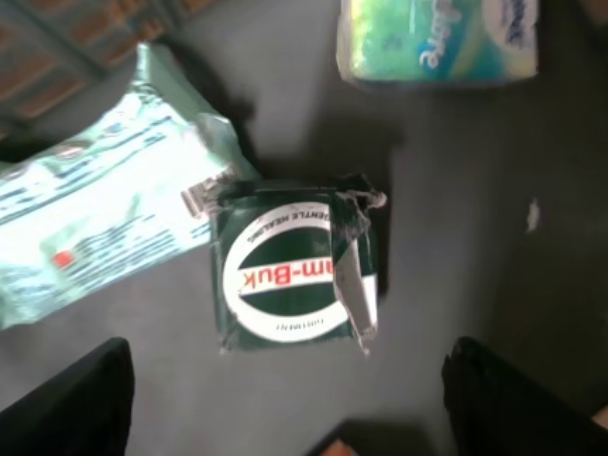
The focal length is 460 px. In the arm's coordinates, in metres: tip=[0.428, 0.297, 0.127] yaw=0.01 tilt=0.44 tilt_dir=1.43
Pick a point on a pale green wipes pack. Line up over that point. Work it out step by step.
Pale green wipes pack: pixel (71, 211)
Where the gripper would land: (271, 300)
Error right in the image: about -0.068 m
Error up in the image: about 0.029 m
Image right, in the arm's axes = (cos(yaw), sin(yaw)) = (cos(0.01), sin(0.01)) = (1.000, 0.010)
Image up, in the arm's axes = (-sin(yaw), cos(yaw)) = (-0.010, 1.000)
Move = error right * image right + error up * image up = -0.068 * (1.000, 0.010) + 0.029 * (-0.010, 1.000) = (-0.068, 0.028) m
Goal = tip + move = (0.428, 0.297) + (-0.068, 0.028) = (0.360, 0.325) m
Distance to move = sqrt((-0.068)^2 + 0.028^2) = 0.074 m
Lined up to begin with (within 0.02 m)? 0.074 >= 0.02, so no
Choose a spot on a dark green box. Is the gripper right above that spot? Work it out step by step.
Dark green box: pixel (295, 267)
Where the gripper would land: (271, 300)
Error right in the image: about 0.008 m
Error up in the image: about 0.011 m
Image right, in the arm's axes = (cos(yaw), sin(yaw)) = (cos(0.01), sin(0.01)) = (1.000, 0.010)
Image up, in the arm's axes = (-sin(yaw), cos(yaw)) = (-0.010, 1.000)
Move = error right * image right + error up * image up = 0.008 * (1.000, 0.010) + 0.011 * (-0.010, 1.000) = (0.008, 0.011) m
Goal = tip + move = (0.428, 0.297) + (0.008, 0.011) = (0.436, 0.308) m
Distance to move = sqrt(0.008^2 + 0.011^2) = 0.014 m
Lined up (within 0.02 m)? 0.014 < 0.02, so yes
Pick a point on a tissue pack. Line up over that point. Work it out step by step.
Tissue pack: pixel (439, 12)
Where the gripper would land: (271, 300)
Error right in the image: about 0.058 m
Error up in the image: about 0.098 m
Image right, in the arm's axes = (cos(yaw), sin(yaw)) = (cos(0.01), sin(0.01)) = (1.000, 0.010)
Image up, in the arm's axes = (-sin(yaw), cos(yaw)) = (-0.010, 1.000)
Move = error right * image right + error up * image up = 0.058 * (1.000, 0.010) + 0.098 * (-0.010, 1.000) = (0.057, 0.099) m
Goal = tip + move = (0.428, 0.297) + (0.057, 0.099) = (0.485, 0.396) m
Distance to move = sqrt(0.057^2 + 0.099^2) = 0.114 m
Lined up to begin with (within 0.02 m)? 0.114 >= 0.02, so no
